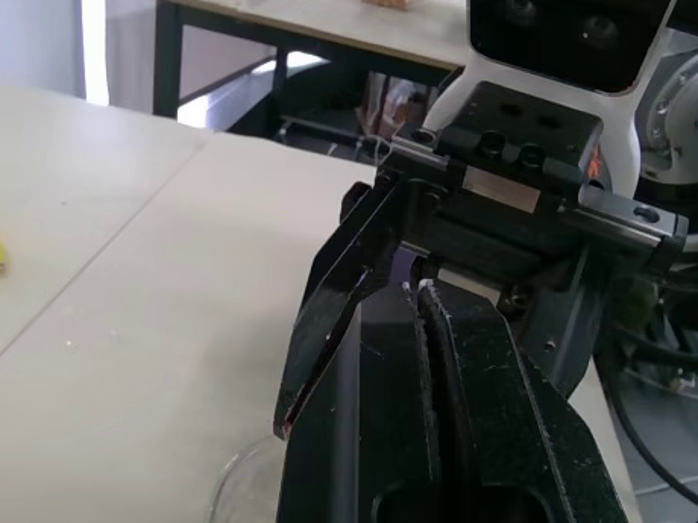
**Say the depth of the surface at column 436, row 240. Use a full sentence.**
By my estimate, the surface at column 436, row 240 is 16.8 cm from the camera.

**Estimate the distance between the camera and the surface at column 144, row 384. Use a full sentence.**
Seen from the camera, the surface at column 144, row 384 lies at a depth of 35.8 cm.

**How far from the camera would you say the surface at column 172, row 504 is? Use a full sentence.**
Relative to the camera, the surface at column 172, row 504 sits at a depth of 29.7 cm.

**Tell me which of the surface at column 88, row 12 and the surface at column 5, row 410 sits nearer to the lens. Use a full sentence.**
Between the surface at column 5, row 410 and the surface at column 88, row 12, the nearer to the camera turns out to be the surface at column 5, row 410.

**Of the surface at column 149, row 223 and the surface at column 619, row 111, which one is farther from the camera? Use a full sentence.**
Seen from the camera, of the surface at column 619, row 111 and the surface at column 149, row 223 the further one is the surface at column 149, row 223.

